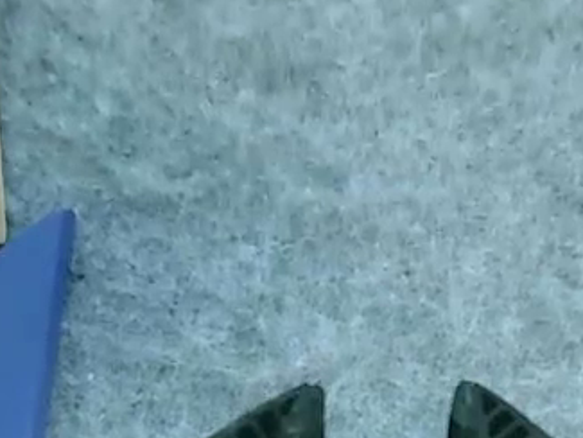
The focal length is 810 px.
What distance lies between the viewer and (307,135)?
18.0 cm

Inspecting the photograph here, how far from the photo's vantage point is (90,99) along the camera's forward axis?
0.184 meters

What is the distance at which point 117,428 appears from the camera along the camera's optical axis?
17.6 cm

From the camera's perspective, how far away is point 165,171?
0.181m

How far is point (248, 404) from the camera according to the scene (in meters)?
0.175

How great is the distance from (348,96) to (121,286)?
0.213 feet

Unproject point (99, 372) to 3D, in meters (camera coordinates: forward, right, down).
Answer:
(0.178, -0.041, 0.033)

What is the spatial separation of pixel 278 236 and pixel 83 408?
0.182 feet

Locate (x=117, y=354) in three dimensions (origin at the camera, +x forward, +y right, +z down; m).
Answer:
(0.178, -0.037, 0.029)

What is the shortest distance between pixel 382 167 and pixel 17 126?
0.262ft

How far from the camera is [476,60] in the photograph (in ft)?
0.590

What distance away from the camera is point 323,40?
18.2cm

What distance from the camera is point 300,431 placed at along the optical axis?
0.383 ft

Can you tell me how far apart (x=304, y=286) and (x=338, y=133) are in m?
0.035

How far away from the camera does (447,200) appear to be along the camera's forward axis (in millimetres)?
177

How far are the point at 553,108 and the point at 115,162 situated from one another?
0.319ft

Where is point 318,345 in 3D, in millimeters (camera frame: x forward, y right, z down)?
(175, 6, 28)

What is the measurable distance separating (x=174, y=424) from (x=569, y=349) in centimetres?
8.7
